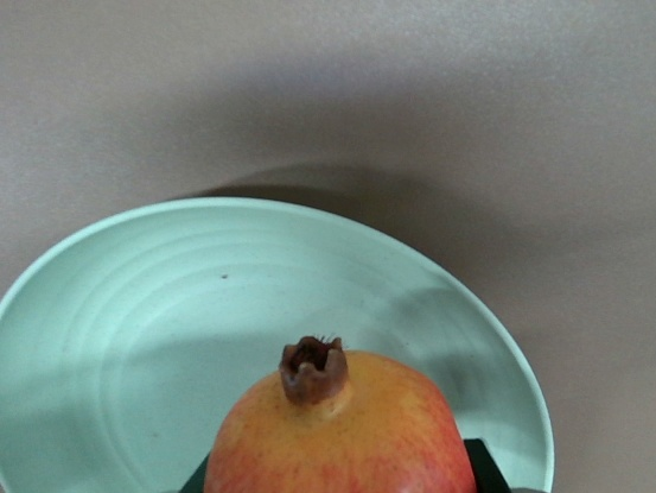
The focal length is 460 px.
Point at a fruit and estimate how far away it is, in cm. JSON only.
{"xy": [341, 469], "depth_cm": 10.7}
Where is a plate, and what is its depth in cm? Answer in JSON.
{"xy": [148, 320], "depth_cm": 18.4}
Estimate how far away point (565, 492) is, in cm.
21.1
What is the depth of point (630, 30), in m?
0.137
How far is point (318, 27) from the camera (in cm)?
14.3
